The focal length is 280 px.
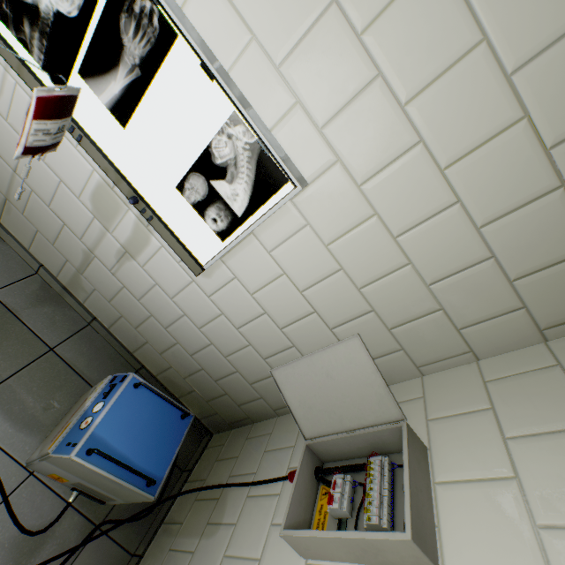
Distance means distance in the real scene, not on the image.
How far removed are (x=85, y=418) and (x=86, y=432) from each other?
0.10 meters

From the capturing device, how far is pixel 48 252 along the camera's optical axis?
1899 mm

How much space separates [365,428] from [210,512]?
1.12 meters

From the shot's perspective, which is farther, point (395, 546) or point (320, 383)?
point (320, 383)

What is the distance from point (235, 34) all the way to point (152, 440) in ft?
5.92

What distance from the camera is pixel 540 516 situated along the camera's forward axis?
2.46 feet

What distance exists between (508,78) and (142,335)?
2.25 meters

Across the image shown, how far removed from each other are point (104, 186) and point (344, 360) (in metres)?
1.48

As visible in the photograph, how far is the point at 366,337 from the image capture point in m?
1.39

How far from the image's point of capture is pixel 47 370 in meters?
1.82

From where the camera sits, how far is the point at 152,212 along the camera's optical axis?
1311 millimetres

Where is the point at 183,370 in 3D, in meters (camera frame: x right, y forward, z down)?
(-0.72, 2.04, 0.63)

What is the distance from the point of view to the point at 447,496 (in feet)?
3.02

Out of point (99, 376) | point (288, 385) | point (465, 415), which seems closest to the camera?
point (465, 415)

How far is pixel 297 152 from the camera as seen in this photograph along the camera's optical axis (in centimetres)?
109

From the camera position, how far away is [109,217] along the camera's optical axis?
1573 mm

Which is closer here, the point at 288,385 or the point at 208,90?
the point at 208,90

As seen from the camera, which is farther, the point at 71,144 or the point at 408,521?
the point at 71,144

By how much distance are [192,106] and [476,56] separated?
3.01 ft

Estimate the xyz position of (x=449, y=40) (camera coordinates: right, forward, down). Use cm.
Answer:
(48, 82, -70)

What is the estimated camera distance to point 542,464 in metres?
0.83

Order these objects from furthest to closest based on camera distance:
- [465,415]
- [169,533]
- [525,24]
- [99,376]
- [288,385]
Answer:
[99,376]
[169,533]
[288,385]
[465,415]
[525,24]

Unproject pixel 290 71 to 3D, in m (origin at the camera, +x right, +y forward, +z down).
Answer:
(0.03, 0.98, -0.73)
